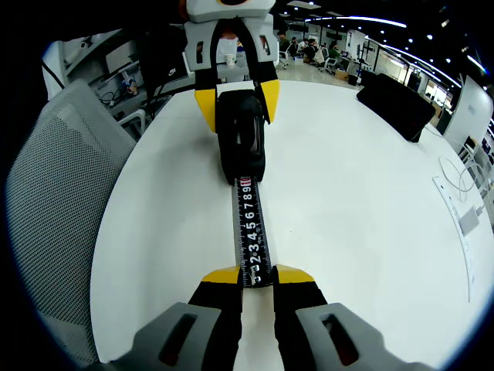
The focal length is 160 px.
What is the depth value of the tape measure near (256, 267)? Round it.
Approximately 5 in.
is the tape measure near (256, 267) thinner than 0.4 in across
No.
